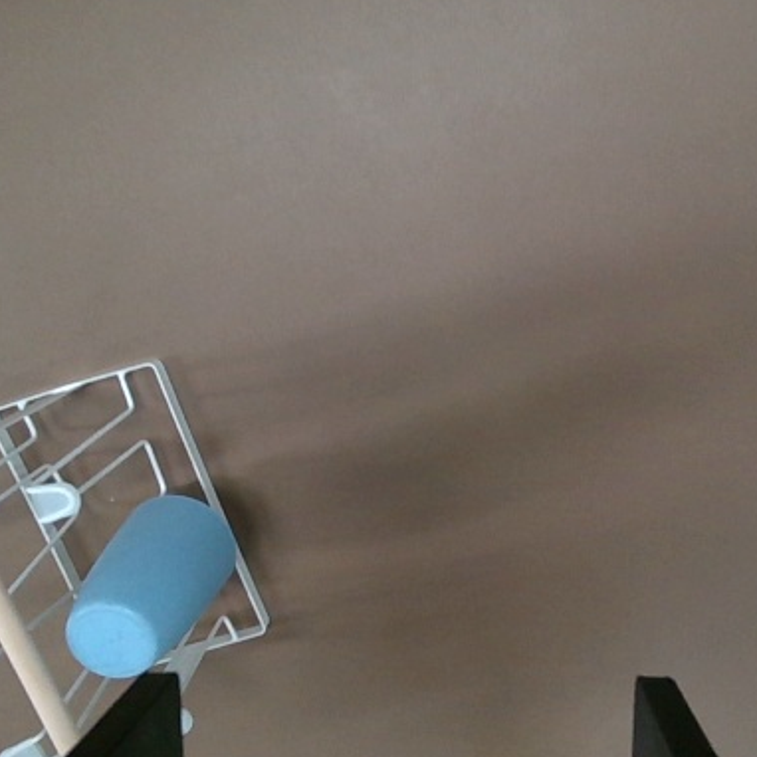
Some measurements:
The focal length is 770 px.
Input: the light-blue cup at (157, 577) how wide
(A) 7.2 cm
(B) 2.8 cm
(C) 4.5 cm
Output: (A) 7.2 cm
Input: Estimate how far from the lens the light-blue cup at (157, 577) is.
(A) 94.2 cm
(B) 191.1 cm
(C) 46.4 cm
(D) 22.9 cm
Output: (C) 46.4 cm
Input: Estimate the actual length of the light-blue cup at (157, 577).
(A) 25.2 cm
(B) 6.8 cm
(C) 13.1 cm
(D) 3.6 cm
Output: (C) 13.1 cm
